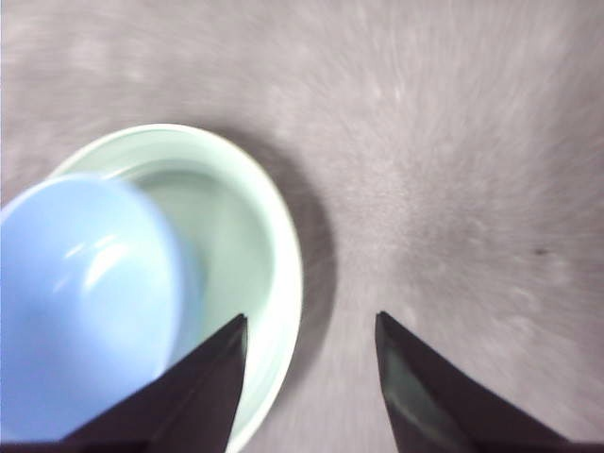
Estimate the camera's range to the plate seen at (269,245).
1. 0.23 metres 2. 0.46 metres
Answer: 1.
Hey, is the hand aimed at the plate seen at (269,245) to within about 0.02 metres?
1. Yes 2. No
Answer: 2.
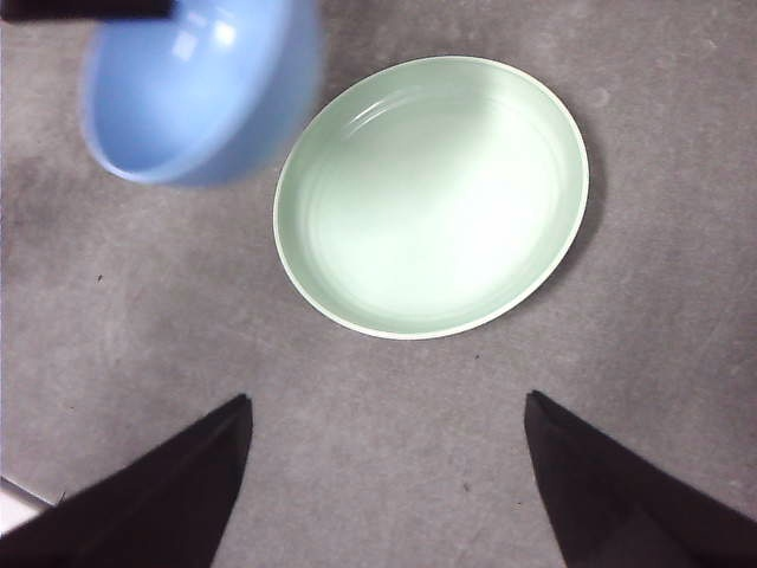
Estimate the camera's range to the green plate seen at (432,195).
1. 0.10 metres 2. 0.35 metres 3. 0.66 metres 4. 0.19 metres
Answer: 2.
Hey, is the hand aimed at the green plate seen at (432,195) to within about 0.04 metres?
1. No 2. Yes
Answer: 2.
